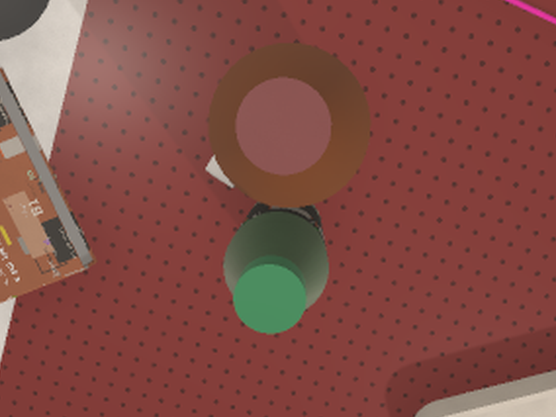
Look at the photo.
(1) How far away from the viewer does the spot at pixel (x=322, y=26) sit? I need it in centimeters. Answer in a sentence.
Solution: From where the picture was taken, the spot at pixel (x=322, y=26) is about 29 cm away.
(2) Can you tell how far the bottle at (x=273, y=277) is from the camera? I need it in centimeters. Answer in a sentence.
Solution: Measured from the camera, the bottle at (x=273, y=277) is 18 cm away.
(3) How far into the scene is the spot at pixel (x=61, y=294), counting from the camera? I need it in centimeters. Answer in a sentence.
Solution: The spot at pixel (x=61, y=294) lies at roughly 34 cm from the camera.
